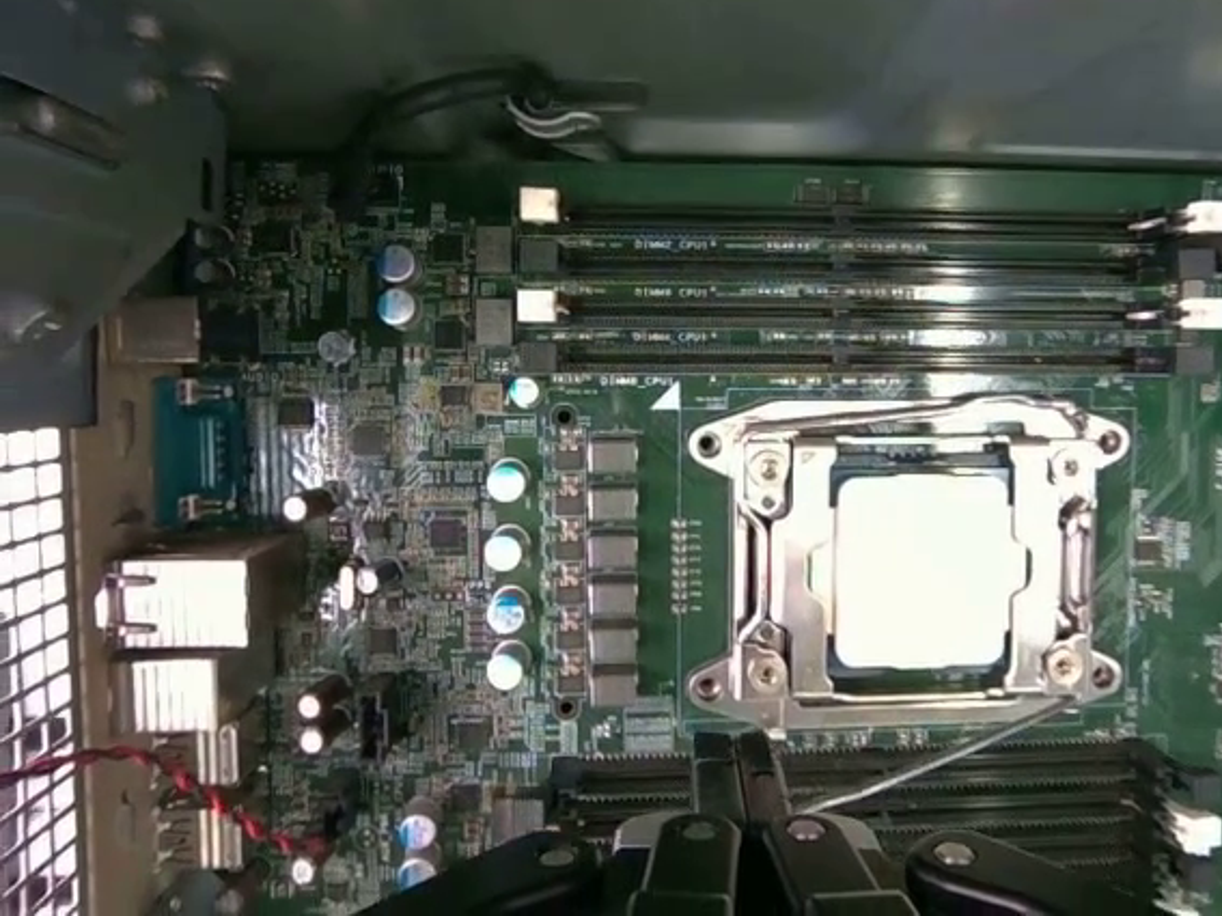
Let's figure out how wide the pale cpu is. Use cm. No need to be exact.
=> Side to side, the width of the pale cpu is about 4 cm.
What's the depth to the silvery cpu cover (cm)? No need to be exact.
=> The distance between the lens and the silvery cpu cover is 19 cm.
Judging from the image, how far is the silvery cpu cover seen at (766, 552) from the pale cpu seen at (925, 567) (cm)? No need to be exact.
=> Between the silvery cpu cover and the pale cpu, the distance is 4 cm.
distance from camera to the pale cpu (cm)? No need to be exact.
=> From the look of it, the pale cpu is 19 cm from the camera.
